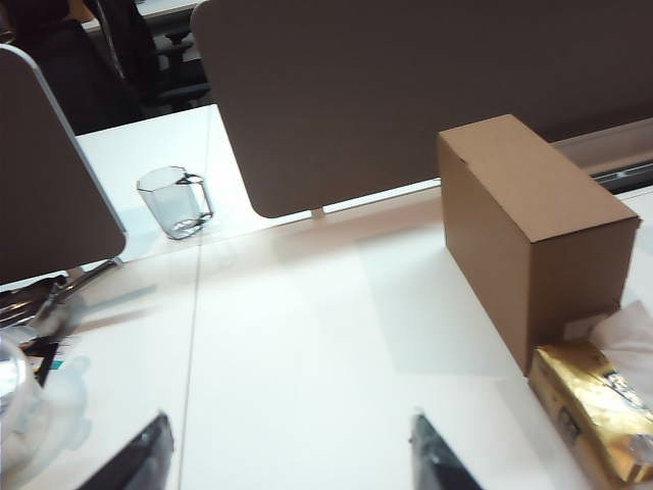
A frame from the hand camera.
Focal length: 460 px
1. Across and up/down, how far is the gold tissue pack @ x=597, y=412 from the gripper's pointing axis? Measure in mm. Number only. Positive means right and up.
[+214, -213]
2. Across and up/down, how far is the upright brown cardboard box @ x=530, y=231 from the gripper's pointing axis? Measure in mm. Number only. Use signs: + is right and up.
[+165, -94]
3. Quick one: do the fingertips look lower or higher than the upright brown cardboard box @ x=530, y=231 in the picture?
lower
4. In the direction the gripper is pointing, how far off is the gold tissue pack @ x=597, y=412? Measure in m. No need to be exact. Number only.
0.19
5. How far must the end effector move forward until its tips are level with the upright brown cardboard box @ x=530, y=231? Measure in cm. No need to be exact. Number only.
27
